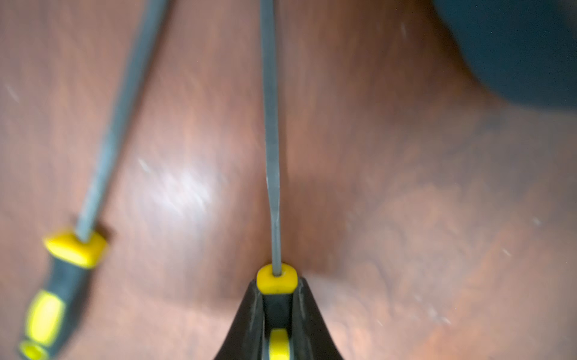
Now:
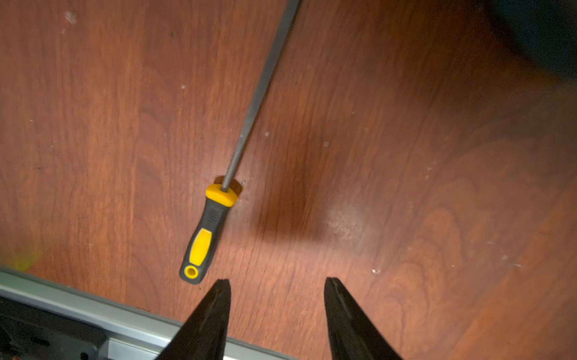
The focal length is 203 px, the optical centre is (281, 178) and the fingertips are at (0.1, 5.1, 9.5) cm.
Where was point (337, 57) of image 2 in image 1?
[231, 71]
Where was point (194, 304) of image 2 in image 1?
out of view
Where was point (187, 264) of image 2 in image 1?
[24, 340]
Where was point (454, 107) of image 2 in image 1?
[378, 144]
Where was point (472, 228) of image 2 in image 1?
[399, 283]
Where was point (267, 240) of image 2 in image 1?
[157, 299]
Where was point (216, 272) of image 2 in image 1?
[92, 340]
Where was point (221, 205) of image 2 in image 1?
[72, 264]
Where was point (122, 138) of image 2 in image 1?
out of view
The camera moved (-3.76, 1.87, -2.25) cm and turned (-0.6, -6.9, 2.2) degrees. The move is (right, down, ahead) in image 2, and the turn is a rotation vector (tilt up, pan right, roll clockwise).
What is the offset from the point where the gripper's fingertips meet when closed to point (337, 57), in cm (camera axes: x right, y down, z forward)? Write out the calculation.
Same point in image 1: (231, 71)
Lens distortion: small
With the camera's turn undone = (231, 71) rotated by (0.6, 6.9, -2.2) degrees = (252, 72)
Shift in x = 252 - 337 = -85 px
Pixels from centre = 252 - 281 = -29 px
Depth = (focal length × move right - pixels from centre × move ahead) / shift = (203 × (-3.76) - (-29) × (-2.25)) / (-85) = (-763.28 - 65.25) / (-85) = -828.53 / (-85) = 9.7 cm
Right of the camera ≈ 2.7 cm
Down from the camera ≈ -5.5 cm
From the fingertips = (right, down, depth) - fingertips = (2.7, -5.5, 9.7) - (0.1, 5.1, 9.5) = (2.6, -10.6, 0.2) cm
Between the fingers? no
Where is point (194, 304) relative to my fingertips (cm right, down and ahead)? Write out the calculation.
Same point in image 1: out of view, so can't triangulate
Depth ≈ 14.5 cm
Right of the camera ≈ -6.3 cm
Down from the camera ≈ 8.4 cm
From the fingertips = (right, down, depth) - fingertips = (-6.3, 8.4, 14.5) - (0.1, 5.1, 9.5) = (-6.4, 3.3, 5.0) cm
Between the fingers? no
